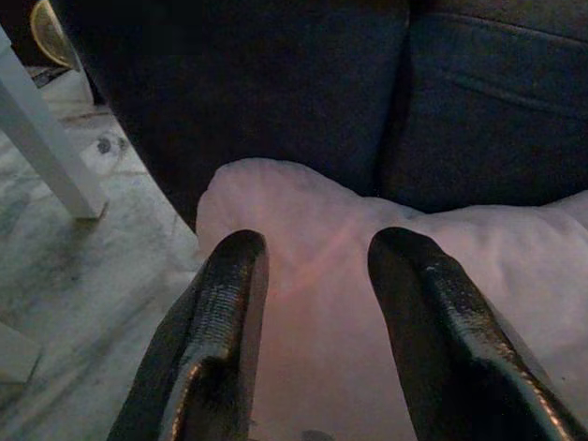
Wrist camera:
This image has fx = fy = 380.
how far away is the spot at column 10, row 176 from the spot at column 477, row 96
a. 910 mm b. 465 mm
a
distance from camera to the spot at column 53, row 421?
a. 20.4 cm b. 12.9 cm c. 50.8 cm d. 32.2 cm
c
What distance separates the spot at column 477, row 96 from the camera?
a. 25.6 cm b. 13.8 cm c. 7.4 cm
a
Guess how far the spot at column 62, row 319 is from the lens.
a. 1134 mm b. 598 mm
b
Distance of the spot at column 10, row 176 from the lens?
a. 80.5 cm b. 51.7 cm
a
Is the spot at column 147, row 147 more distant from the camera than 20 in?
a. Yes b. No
b
